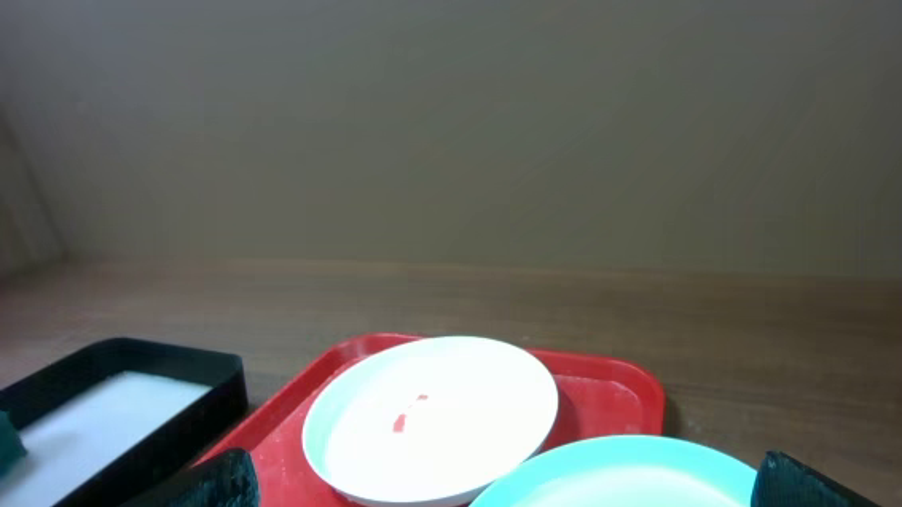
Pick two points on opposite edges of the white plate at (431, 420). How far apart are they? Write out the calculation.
Physical size: about 17.8 cm
Opposite edges: (312, 464), (554, 383)
Size in the image = sqrt((554 - 312)^2 + (464 - 383)^2) = 255 px
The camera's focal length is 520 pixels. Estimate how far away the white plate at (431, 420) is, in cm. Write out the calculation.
Distance = focal length * physical size / size in the image = 520 * 17.8 / 255 = 36.3 cm
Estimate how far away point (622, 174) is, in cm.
57.7
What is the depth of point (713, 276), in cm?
58.8
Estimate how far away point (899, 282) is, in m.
0.539
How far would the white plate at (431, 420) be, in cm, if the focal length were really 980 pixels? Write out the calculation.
Distance = focal length * physical size / size in the image = 980 * 17.8 / 255 = 68.4 cm
